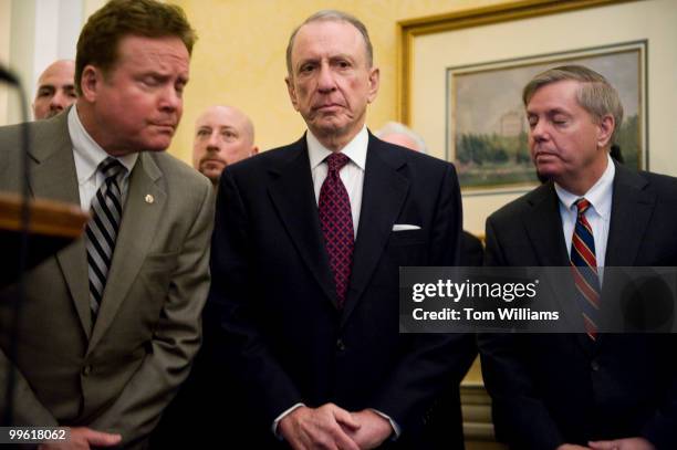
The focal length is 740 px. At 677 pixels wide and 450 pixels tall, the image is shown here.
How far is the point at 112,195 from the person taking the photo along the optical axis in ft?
7.68

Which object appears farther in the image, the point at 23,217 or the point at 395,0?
the point at 395,0

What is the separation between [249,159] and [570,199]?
3.80 feet

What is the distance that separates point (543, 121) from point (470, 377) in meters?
1.45

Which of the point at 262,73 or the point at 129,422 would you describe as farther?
the point at 262,73

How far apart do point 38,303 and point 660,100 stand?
267 centimetres

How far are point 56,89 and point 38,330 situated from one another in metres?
1.61

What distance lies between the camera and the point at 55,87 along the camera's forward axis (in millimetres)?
3396

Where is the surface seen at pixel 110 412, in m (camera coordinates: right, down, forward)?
(-0.68, 0.56, 2.21)

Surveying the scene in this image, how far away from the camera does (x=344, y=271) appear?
2371mm

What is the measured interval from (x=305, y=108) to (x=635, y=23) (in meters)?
1.77

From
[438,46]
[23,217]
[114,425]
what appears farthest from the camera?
[438,46]

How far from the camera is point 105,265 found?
2.28 meters

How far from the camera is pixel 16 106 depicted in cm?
386

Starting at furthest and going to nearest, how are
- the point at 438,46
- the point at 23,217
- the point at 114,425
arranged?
the point at 438,46
the point at 114,425
the point at 23,217

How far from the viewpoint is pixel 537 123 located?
2717mm

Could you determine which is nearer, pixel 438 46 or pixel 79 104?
pixel 79 104

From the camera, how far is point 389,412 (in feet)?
7.25

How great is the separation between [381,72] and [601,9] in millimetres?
1142

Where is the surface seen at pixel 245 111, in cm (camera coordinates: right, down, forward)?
(-55, -67, 438)

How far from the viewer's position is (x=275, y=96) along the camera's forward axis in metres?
4.33

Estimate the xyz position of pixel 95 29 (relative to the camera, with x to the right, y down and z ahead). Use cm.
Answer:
(-78, -63, 237)

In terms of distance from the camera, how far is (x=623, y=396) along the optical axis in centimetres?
240
